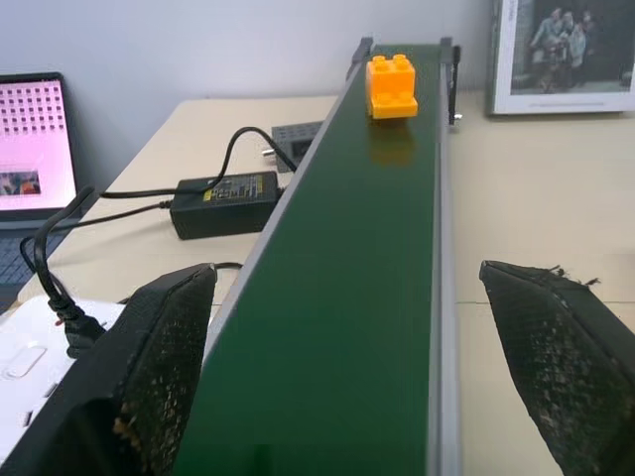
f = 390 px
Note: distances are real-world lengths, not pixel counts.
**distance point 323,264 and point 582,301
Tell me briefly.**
Between point 323,264 and point 582,301, the distance is 131 millimeters.

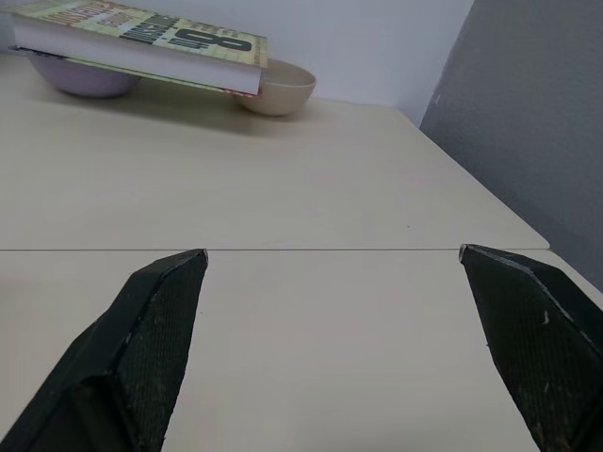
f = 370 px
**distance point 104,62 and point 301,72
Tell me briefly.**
Between point 104,62 and point 301,72, the distance is 294 millimeters.

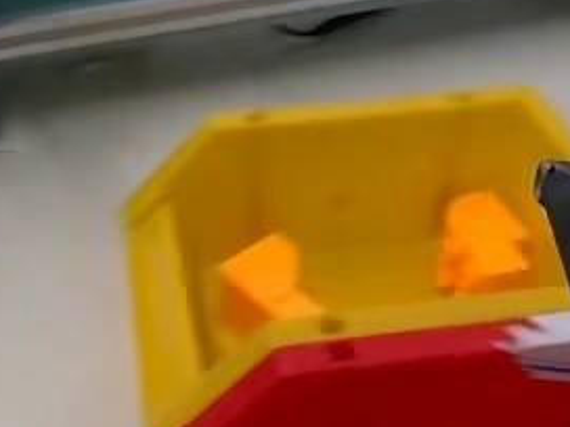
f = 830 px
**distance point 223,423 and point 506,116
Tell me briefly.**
Between point 223,423 and point 506,116, the distance is 196 millimeters.

